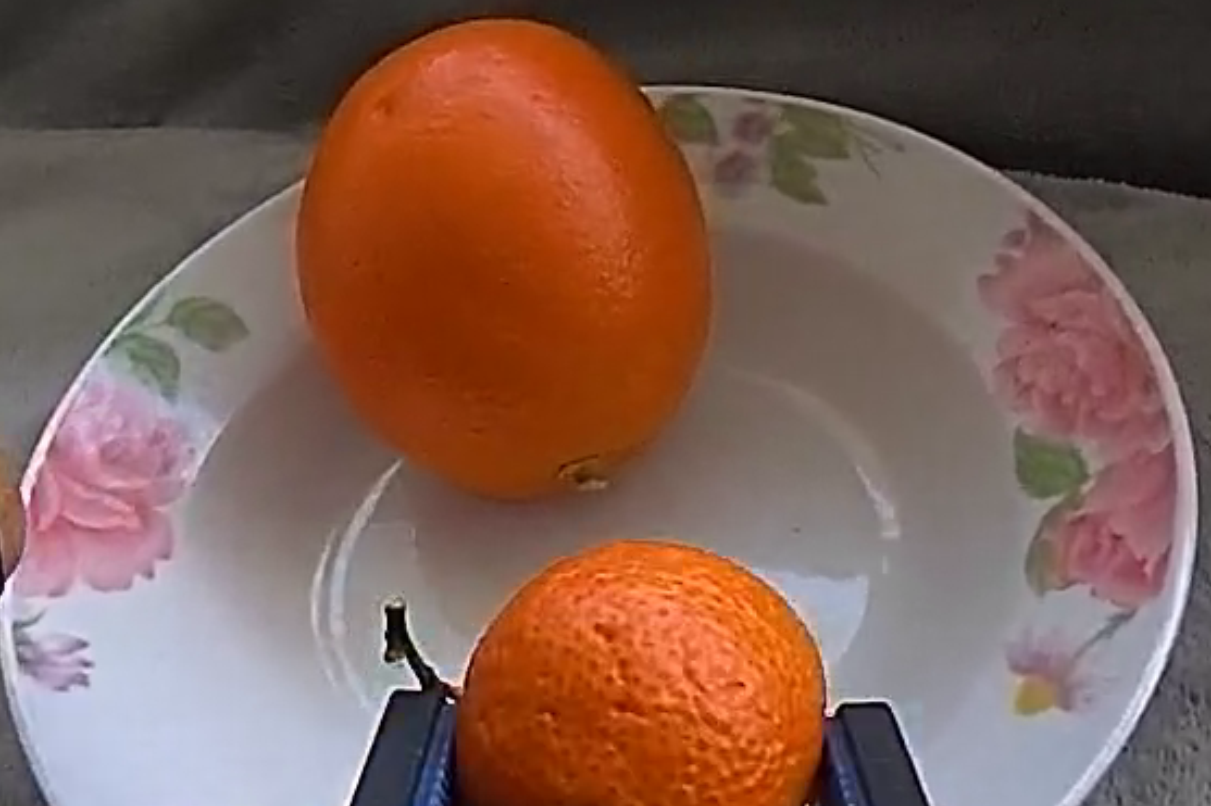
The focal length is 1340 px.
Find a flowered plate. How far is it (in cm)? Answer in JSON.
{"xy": [933, 433], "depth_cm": 21.1}
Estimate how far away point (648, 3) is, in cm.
29.4
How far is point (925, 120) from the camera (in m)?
0.29
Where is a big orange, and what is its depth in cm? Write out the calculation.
Location: (498, 207)
Edge pixels: (380, 62), (626, 456)
Span in the image = √((626 - 380)² + (456 - 62)²) = 464 px
Real span ≈ 7.2 cm
Distance from the camera = focal length · real span / span in the image = 1340 · 7.2 / 464 = 20.8 cm
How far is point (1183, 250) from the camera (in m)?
0.25
